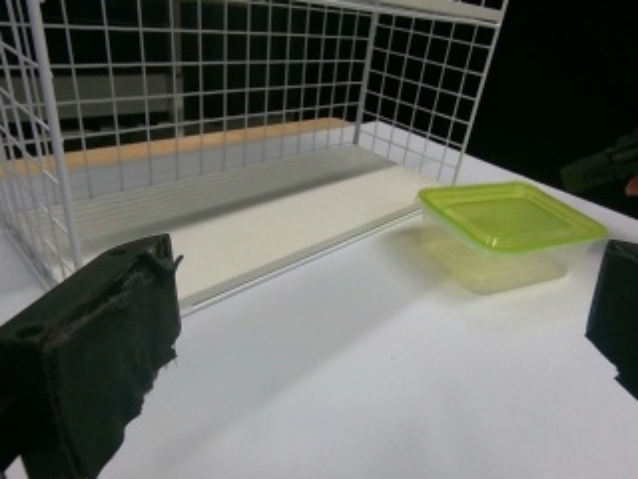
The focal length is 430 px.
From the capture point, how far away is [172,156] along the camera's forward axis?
470 millimetres

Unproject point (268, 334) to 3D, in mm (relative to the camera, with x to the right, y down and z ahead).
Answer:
(-32, 60, 275)

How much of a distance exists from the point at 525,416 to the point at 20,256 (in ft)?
1.137

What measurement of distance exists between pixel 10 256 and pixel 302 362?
0.728ft

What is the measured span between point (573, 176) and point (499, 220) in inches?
4.12

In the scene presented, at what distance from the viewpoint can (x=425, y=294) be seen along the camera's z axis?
0.331 meters

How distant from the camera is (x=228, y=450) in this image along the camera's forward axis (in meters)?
0.205

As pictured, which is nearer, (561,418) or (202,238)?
(561,418)

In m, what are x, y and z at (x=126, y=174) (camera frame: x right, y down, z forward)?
(-0.180, -0.061, 0.413)

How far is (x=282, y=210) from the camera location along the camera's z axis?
38.9 centimetres

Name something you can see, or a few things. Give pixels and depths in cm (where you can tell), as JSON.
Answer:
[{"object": "container", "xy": [507, 226], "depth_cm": 34.3}, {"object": "wire rack", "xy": [168, 120]}]

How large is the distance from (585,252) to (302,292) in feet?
1.000

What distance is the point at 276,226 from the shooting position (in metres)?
0.365

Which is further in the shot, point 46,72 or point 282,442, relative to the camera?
point 282,442

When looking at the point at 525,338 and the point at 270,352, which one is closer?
the point at 270,352

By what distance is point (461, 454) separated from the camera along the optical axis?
216mm

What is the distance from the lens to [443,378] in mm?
260

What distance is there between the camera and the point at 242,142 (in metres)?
0.539
